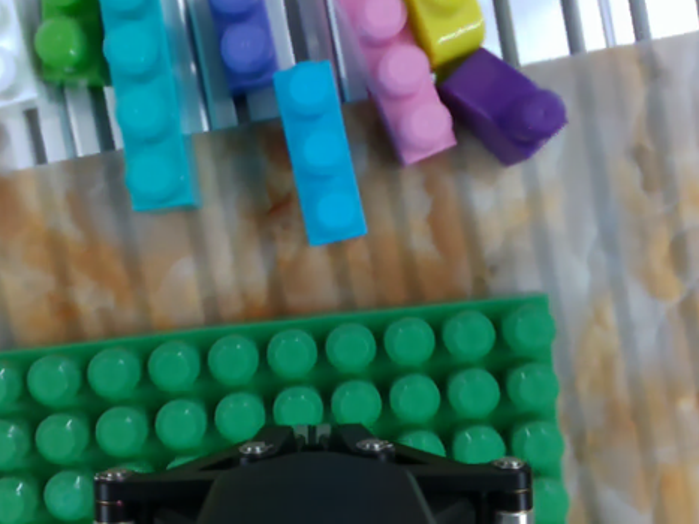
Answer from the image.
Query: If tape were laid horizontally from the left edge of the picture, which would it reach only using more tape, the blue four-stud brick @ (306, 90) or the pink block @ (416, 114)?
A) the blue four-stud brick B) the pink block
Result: B
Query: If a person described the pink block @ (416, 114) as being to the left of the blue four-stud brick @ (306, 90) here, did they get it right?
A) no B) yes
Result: A
